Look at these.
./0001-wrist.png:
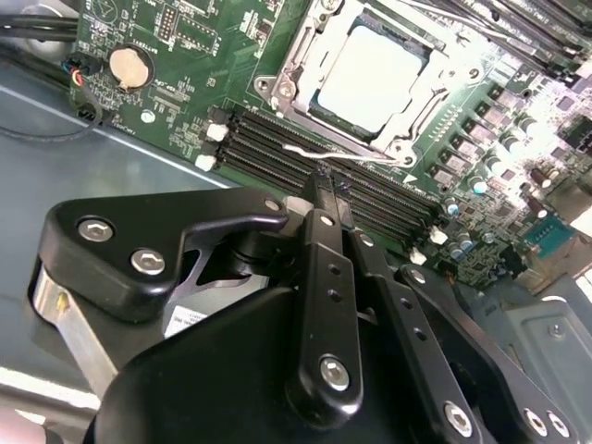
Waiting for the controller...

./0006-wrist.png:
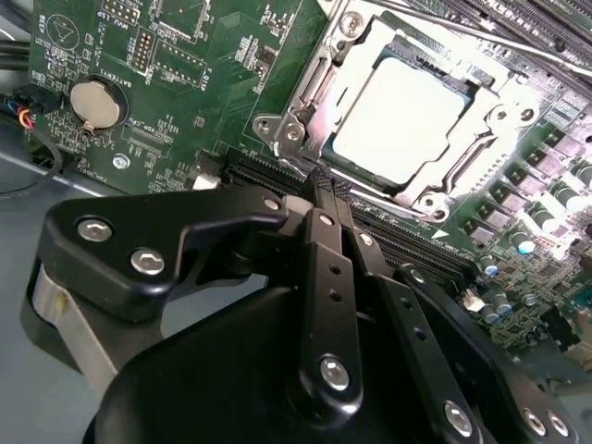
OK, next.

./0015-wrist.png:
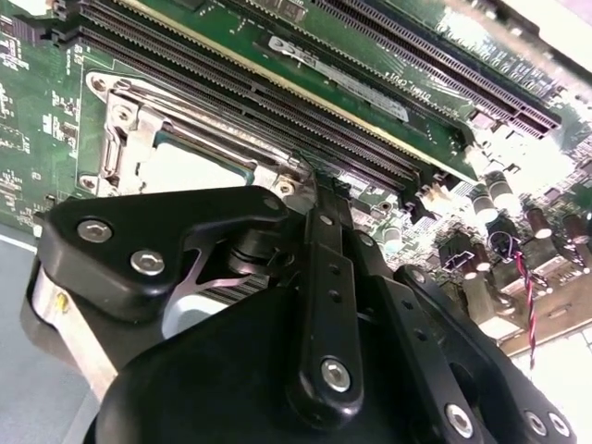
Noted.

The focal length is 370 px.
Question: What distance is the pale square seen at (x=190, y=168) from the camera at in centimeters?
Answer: 15.2 cm

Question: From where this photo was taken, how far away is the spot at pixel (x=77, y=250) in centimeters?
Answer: 6.8 cm

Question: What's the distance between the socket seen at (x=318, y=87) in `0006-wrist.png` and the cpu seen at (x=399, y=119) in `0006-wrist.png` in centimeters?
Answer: 3.4 cm

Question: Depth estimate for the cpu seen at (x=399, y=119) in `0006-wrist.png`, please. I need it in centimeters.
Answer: 14.6 cm

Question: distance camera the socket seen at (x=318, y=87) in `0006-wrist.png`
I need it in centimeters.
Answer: 14.2 cm

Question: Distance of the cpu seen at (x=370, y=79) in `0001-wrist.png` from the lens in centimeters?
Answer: 18.4 cm

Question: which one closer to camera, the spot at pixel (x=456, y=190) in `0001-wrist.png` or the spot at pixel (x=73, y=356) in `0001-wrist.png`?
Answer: the spot at pixel (x=73, y=356) in `0001-wrist.png`

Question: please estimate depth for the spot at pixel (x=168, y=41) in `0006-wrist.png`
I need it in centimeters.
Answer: 14.1 cm

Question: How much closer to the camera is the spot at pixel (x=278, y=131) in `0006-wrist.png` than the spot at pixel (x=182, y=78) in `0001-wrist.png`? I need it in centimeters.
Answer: 4.2 cm

